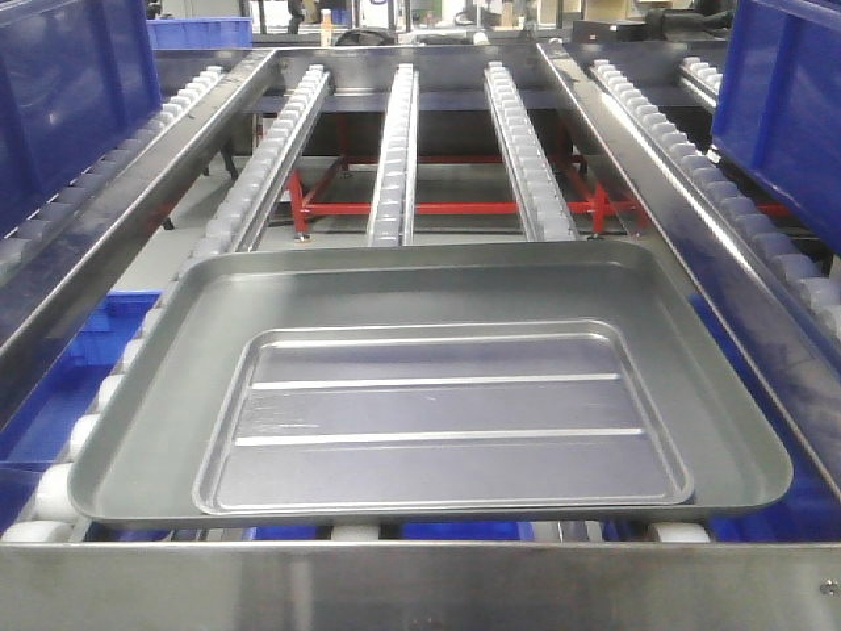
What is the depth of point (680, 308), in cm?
42.6
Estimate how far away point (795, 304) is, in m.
0.476
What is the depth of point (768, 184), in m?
0.608
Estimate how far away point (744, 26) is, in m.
0.648
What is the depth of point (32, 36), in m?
0.580
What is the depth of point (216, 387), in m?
0.386
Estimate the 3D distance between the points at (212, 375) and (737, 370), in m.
0.308
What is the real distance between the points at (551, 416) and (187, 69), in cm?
101.8
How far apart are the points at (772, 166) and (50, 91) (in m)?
0.678
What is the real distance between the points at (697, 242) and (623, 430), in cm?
20.6
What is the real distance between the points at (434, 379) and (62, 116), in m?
0.486
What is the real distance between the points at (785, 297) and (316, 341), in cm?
34.8
